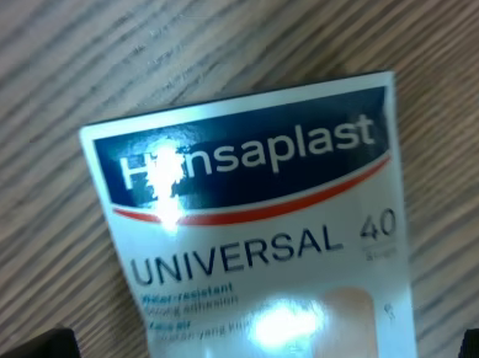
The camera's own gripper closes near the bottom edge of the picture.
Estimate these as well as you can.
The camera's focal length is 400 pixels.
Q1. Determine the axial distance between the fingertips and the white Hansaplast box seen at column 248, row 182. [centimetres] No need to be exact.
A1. Something like 2 cm.

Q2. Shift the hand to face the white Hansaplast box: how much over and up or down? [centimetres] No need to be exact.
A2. Needs 0 cm to the left and 3 cm up to point at the white Hansaplast box.

